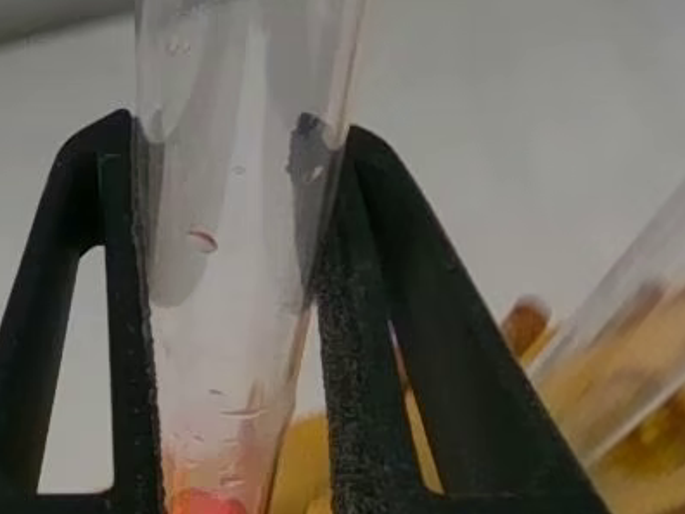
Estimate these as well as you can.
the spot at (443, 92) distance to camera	393 mm.
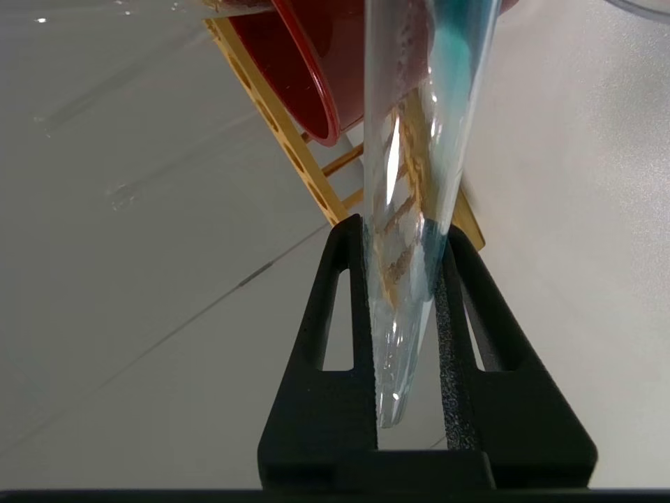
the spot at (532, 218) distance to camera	258 mm.
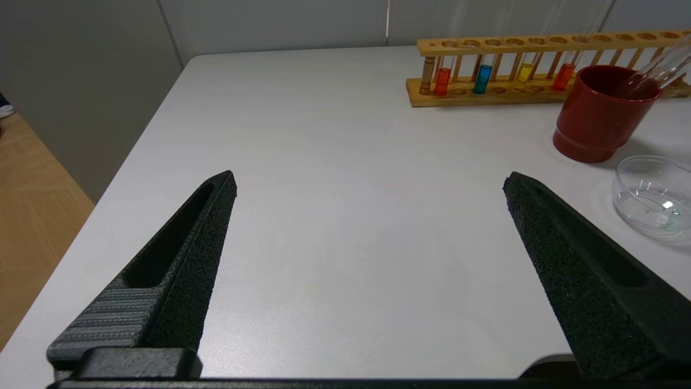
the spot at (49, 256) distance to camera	1313 mm.
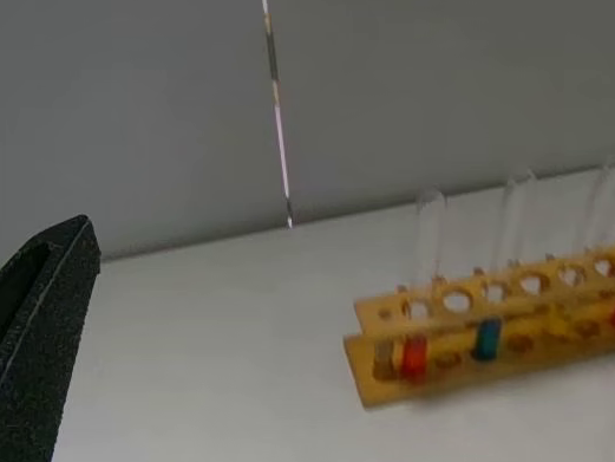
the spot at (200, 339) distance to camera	627 mm.
